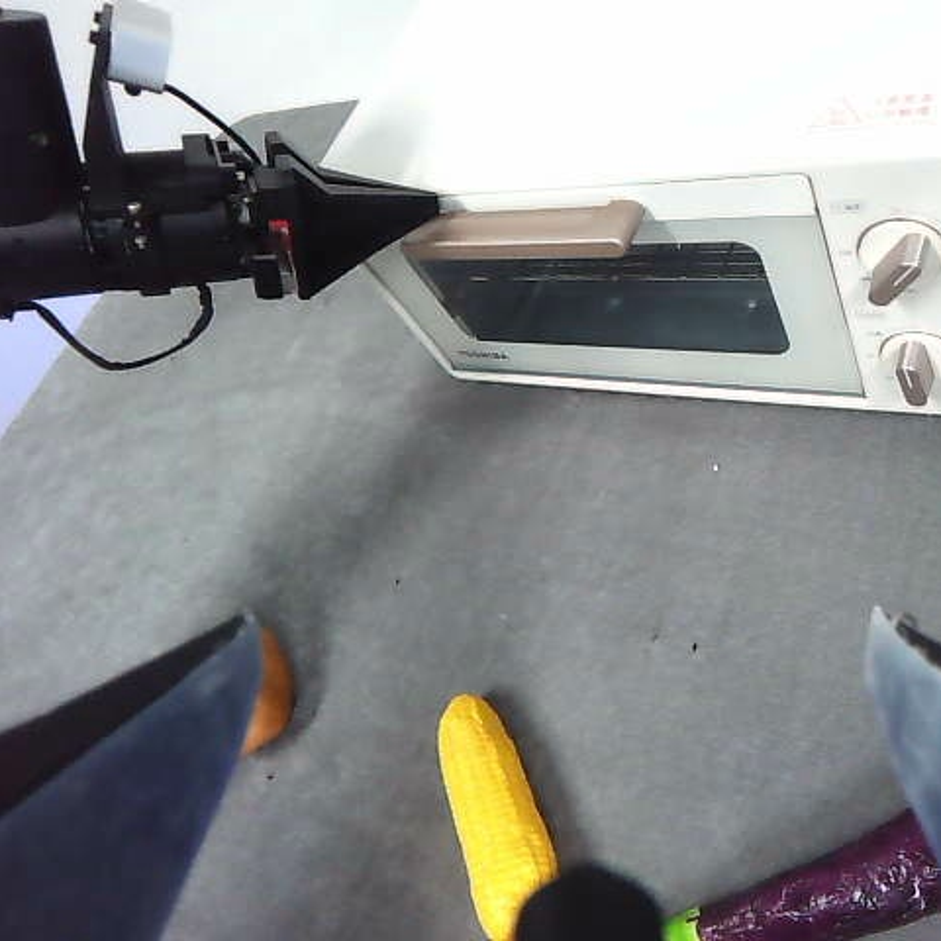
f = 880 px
Along the horizontal axis, is the end effector right of the corn cob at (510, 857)?
(A) Yes
(B) No
A

Should the corn cob go down or up in the frame in order to reach the handle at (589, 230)?
(A) down
(B) up
B

If the gripper travels 500 millimeters the way it's pointing, do its fingertips pass the point level with the corn cob?
(A) Yes
(B) No
A

